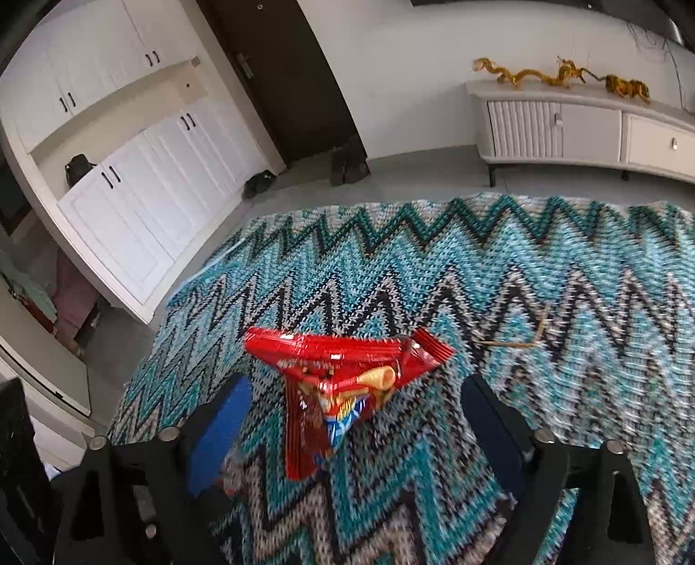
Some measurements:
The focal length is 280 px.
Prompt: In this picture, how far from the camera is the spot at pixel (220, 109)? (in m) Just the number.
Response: 1.724

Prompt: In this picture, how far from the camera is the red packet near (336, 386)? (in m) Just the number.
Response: 0.097

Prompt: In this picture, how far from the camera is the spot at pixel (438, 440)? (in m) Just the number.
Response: 0.109

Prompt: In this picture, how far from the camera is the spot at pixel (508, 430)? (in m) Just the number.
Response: 0.064

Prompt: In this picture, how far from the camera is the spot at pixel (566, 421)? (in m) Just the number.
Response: 0.088

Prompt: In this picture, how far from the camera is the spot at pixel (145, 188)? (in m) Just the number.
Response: 1.340

